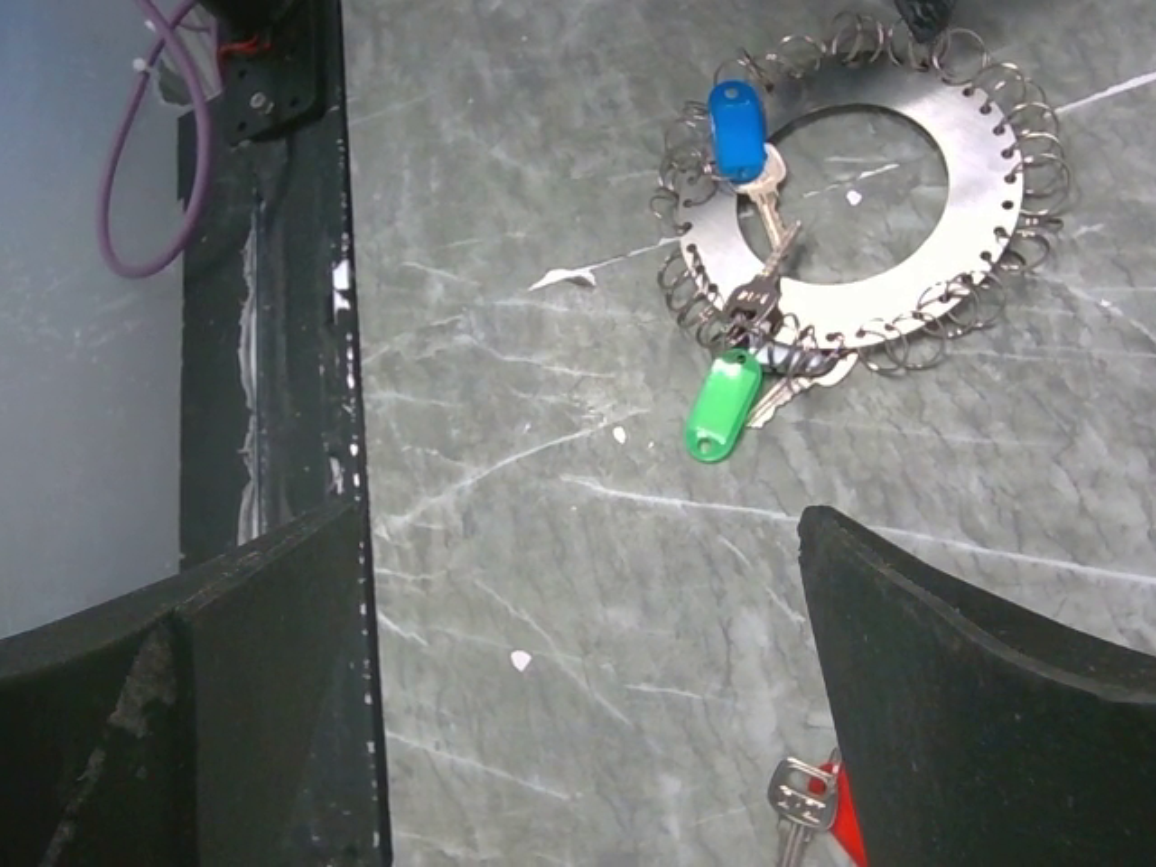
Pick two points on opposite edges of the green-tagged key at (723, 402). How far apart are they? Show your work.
True size ≈ 4.9 cm
Edges: (700, 459), (746, 350)
Size in the image = √((746 - 700)² + (459 - 350)²) = 118 px
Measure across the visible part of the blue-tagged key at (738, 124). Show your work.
True size ≈ 4.6 cm
Edges: (733, 82), (745, 183)
Size in the image = √((745 - 733)² + (183 - 82)²) = 102 px
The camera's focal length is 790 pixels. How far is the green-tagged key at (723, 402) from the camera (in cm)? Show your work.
Distance from the camera = focal length × true size / size in the image = 790 × 4.9 / 118 = 32.8 cm
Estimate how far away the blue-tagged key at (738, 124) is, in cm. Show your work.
Distance from the camera = focal length × true size / size in the image = 790 × 4.6 / 102 = 35.6 cm
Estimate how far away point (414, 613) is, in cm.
36.3
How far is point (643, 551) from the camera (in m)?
0.330
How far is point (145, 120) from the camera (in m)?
0.526
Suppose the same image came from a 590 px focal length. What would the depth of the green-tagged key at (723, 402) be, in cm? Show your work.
Distance from the camera = focal length × true size / size in the image = 590 × 4.9 / 118 = 24.5 cm
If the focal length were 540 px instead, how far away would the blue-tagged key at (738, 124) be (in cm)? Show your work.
Distance from the camera = focal length × true size / size in the image = 540 × 4.6 / 102 = 24.4 cm
